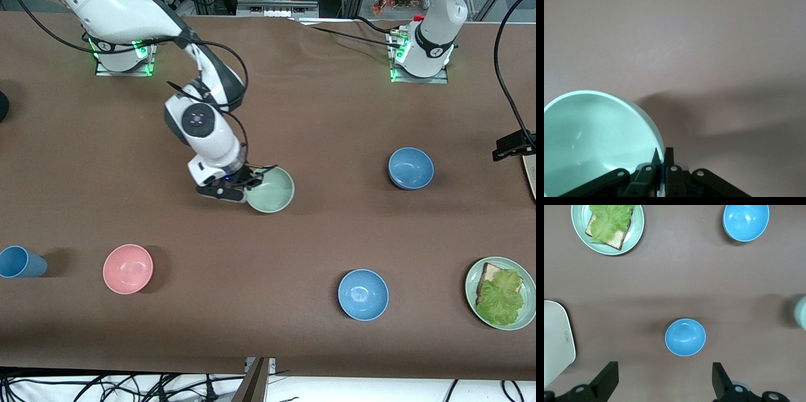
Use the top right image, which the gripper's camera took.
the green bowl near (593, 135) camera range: 18.0 cm
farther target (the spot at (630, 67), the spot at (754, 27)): The spot at (630, 67)
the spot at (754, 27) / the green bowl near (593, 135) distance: 23.1 cm
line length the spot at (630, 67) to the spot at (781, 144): 23.5 cm
